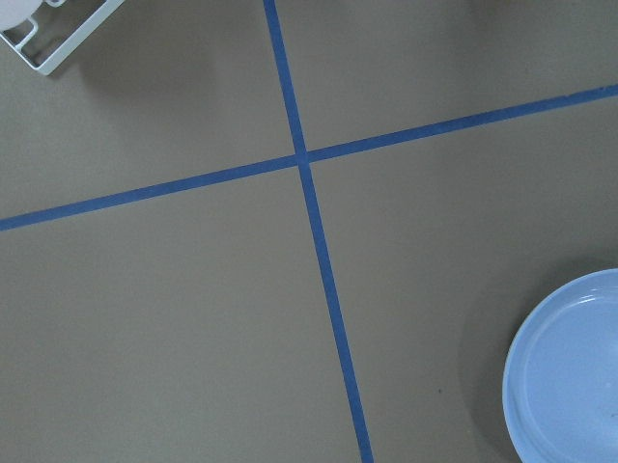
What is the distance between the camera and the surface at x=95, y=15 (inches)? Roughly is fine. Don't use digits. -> fifteen inches
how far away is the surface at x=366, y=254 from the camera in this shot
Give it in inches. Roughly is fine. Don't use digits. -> fifteen inches
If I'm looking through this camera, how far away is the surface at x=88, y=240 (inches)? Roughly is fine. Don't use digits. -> fifteen inches
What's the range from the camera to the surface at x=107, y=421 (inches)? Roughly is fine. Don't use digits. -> fifteen inches
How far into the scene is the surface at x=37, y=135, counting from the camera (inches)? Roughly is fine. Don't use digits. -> fifteen inches
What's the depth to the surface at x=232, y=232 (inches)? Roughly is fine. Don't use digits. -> fifteen inches
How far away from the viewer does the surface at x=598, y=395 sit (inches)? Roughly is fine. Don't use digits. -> fifteen inches
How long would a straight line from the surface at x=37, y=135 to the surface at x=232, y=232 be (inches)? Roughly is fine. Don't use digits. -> eight inches
